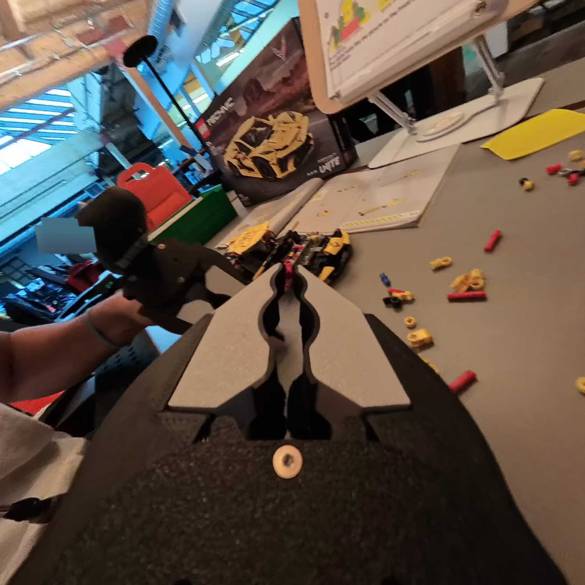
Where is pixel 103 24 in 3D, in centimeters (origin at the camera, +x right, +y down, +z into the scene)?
(-307.9, -436.2, 399.1)

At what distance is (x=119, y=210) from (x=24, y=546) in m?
0.298

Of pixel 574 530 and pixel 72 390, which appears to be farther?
pixel 72 390

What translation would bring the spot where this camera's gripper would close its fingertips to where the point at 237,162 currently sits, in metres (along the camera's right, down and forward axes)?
(-0.153, -0.347, 0.533)

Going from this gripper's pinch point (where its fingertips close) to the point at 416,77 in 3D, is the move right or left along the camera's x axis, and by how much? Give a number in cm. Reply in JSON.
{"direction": "right", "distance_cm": 81.1}

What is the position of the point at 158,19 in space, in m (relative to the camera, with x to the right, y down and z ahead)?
(-2.013, -4.106, 3.689)

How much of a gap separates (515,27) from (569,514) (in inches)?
164.07

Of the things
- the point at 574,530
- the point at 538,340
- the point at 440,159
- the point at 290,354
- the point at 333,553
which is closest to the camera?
the point at 333,553

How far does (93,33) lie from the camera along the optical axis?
13.085 feet

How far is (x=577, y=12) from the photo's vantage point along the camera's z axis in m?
2.199

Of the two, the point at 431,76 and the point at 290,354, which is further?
the point at 431,76

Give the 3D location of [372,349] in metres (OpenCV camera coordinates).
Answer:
(0.026, 0.019, 0.080)

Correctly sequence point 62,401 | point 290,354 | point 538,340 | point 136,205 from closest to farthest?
point 538,340 < point 136,205 < point 290,354 < point 62,401

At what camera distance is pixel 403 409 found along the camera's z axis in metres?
0.064

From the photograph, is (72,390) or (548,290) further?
(72,390)

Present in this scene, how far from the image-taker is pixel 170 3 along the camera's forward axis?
11.289 ft

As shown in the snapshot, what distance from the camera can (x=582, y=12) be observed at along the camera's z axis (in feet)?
7.160

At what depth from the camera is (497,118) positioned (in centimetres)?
34.7

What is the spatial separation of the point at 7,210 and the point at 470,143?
24.484 ft

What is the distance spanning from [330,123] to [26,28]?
591.1 centimetres

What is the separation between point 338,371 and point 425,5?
0.440 metres

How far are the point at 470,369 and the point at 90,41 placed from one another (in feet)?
21.550

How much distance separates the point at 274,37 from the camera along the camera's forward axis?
17.43 inches

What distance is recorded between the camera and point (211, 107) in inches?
23.94

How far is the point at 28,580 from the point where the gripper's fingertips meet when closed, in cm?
13.5

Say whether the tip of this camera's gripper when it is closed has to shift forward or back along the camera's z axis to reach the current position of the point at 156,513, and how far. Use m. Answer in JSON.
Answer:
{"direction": "back", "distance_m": 0.109}

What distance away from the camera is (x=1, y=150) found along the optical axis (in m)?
4.639
